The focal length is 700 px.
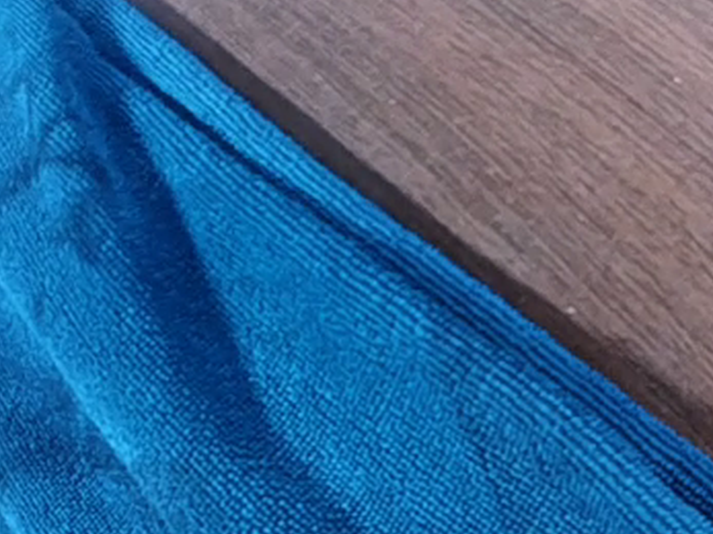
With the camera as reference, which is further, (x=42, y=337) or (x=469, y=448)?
(x=42, y=337)

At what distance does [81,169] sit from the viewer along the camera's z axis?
13.5 centimetres

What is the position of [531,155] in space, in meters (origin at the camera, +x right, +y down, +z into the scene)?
(0.028, -0.018, 0.110)

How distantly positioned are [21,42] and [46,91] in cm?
2.4

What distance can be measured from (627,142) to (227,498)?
8.6 cm

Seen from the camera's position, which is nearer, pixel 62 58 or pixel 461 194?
pixel 461 194

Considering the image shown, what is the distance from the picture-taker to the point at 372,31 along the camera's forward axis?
129 millimetres

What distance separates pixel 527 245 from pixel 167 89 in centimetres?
8.3

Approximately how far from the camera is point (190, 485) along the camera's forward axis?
0.366 feet

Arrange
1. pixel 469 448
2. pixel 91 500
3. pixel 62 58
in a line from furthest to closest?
pixel 62 58, pixel 91 500, pixel 469 448

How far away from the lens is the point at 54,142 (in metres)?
0.14

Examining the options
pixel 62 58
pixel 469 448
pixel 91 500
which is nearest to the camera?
pixel 469 448

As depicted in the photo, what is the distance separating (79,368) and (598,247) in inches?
3.74

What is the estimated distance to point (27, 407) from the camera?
14.0 cm

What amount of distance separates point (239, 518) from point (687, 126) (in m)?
0.10

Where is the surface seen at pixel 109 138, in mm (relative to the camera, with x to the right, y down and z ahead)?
(-52, -27, 139)

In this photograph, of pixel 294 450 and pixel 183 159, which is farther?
pixel 183 159

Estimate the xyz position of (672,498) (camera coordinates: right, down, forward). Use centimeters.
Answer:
(4.2, 3.1, 8.3)

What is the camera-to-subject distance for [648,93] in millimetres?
103

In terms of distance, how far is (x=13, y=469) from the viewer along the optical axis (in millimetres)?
136

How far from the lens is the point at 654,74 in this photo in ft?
0.34

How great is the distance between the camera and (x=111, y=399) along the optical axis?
0.394 feet
